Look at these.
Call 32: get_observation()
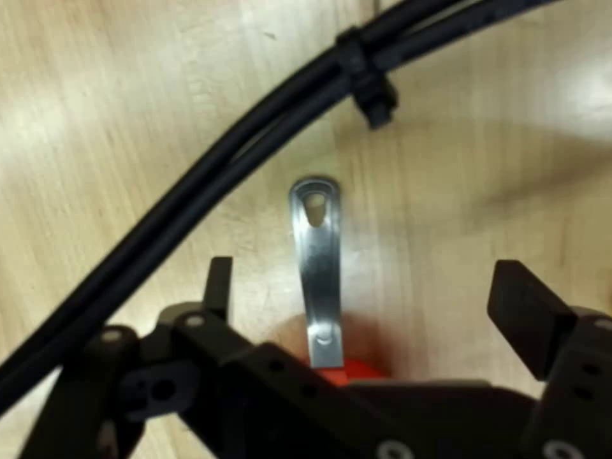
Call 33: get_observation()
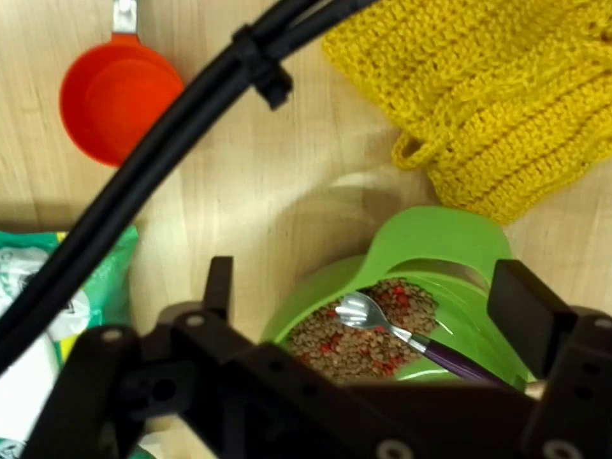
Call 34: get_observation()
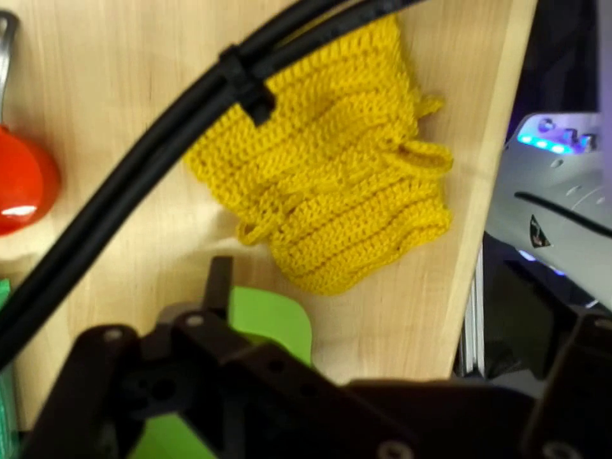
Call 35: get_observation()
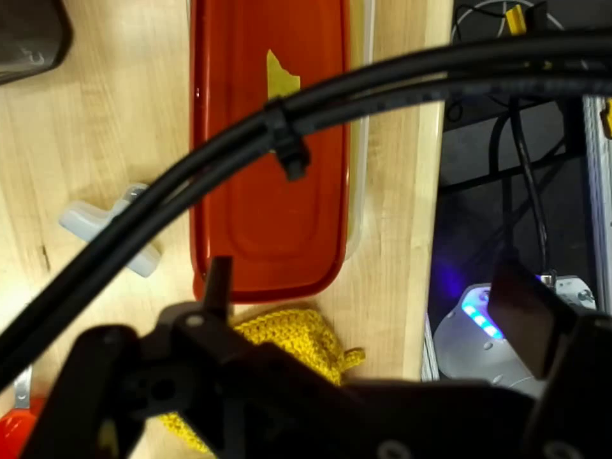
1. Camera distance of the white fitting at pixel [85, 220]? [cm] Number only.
35.9
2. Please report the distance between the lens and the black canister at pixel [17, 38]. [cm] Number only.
26.1
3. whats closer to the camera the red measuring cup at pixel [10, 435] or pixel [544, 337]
pixel [544, 337]
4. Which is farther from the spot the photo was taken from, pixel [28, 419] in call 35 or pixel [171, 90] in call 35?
pixel [28, 419] in call 35
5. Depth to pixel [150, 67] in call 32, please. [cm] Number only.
18.1
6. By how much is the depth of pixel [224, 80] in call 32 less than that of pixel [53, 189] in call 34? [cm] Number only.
15.7
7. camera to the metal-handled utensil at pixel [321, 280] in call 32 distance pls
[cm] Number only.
20.3
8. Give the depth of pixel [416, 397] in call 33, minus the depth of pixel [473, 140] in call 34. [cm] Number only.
-28.9
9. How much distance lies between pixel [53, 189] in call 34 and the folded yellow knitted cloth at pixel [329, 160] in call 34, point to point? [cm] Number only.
20.6
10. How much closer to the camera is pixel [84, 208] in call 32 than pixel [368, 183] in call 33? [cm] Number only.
14.3
